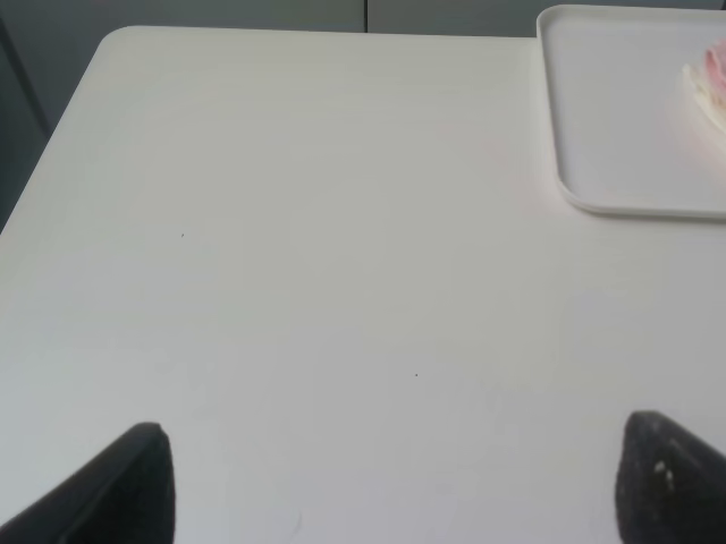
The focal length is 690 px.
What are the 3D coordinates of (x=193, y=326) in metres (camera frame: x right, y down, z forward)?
(-0.111, 0.038, 0.453)

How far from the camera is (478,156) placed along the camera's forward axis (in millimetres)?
565

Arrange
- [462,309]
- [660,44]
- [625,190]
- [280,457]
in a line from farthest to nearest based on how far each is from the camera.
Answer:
[660,44] > [625,190] > [462,309] > [280,457]

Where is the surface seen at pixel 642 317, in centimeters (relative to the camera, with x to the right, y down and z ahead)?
(18.5, 3.3, 46.0)

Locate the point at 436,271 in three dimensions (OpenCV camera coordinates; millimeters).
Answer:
(52, 2, 486)

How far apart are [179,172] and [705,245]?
0.399 m

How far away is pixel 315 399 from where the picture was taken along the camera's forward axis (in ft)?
1.376

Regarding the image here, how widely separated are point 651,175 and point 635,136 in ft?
0.153

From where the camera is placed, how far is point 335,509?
0.376 meters

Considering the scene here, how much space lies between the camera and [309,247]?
0.499 m

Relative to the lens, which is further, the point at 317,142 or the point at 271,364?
the point at 317,142

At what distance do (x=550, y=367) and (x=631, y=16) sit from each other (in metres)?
0.430

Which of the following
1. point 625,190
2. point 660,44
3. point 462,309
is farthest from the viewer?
point 660,44

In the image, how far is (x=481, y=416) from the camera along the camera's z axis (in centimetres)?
41.3

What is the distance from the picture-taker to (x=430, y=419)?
41.1cm

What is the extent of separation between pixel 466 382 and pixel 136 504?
0.351m

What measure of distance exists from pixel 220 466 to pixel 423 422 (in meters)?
0.120

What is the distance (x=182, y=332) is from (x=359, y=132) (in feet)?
0.776

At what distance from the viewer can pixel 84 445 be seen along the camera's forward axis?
0.399m

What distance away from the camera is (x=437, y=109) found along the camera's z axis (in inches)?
23.81

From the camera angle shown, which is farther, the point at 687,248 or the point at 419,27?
the point at 419,27

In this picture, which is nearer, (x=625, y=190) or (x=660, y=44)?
(x=625, y=190)

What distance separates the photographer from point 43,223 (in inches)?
20.16
